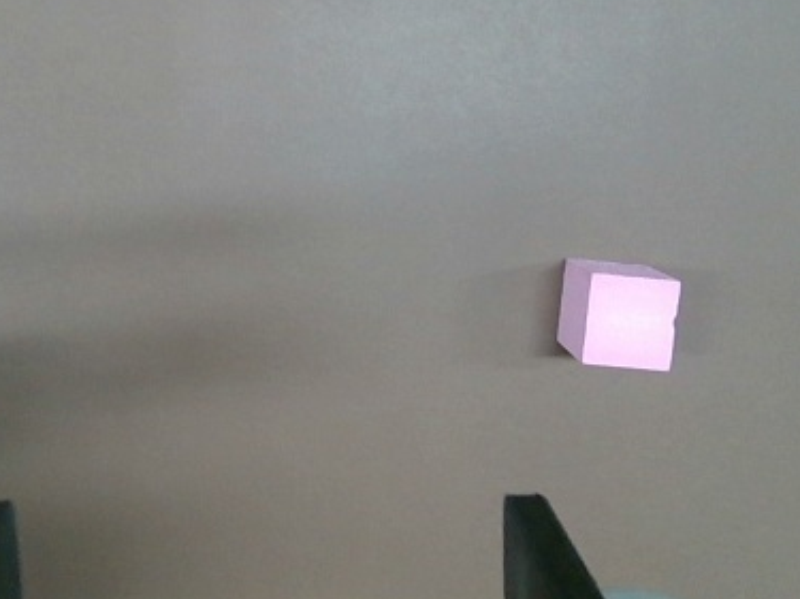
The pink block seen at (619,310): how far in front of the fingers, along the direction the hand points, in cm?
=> Roughly 37.7 centimetres.
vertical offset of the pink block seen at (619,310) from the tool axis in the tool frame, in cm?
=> Down by 5.2 centimetres.
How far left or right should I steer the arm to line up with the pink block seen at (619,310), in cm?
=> Right by 21.4 centimetres.
